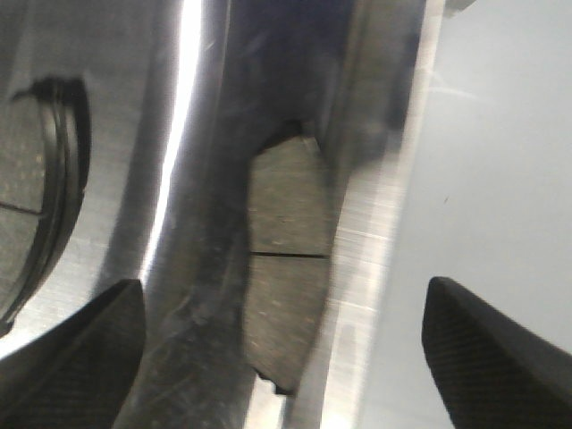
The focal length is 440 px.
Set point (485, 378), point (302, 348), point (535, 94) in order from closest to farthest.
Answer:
point (485, 378) → point (302, 348) → point (535, 94)

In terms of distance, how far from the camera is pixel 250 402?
194 mm

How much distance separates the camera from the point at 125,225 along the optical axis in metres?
0.198

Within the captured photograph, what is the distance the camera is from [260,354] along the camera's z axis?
0.185 m

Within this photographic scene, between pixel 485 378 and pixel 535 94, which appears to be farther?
pixel 535 94

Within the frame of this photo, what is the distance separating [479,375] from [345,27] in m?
0.157

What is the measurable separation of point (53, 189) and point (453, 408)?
17.4 centimetres

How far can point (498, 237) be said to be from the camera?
88.1 centimetres

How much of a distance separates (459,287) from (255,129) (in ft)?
0.387

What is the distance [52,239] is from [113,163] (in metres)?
0.042

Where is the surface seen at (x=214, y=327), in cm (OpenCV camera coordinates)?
(-3.1, 5.5, 19.4)

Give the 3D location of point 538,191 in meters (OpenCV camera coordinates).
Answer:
(0.499, -0.020, 0.879)

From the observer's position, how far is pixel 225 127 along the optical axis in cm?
19.6

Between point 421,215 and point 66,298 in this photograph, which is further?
point 421,215

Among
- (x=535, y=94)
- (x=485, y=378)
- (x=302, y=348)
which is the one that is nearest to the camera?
(x=485, y=378)

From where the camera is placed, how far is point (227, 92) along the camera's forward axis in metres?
0.197

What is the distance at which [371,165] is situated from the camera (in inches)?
7.65

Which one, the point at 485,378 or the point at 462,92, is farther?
the point at 462,92

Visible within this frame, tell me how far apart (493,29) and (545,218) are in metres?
0.385

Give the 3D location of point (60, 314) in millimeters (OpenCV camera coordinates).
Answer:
(-101, 50, 199)

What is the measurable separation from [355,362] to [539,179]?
83.9 cm

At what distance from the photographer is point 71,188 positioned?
0.641 ft

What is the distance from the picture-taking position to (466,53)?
0.878m
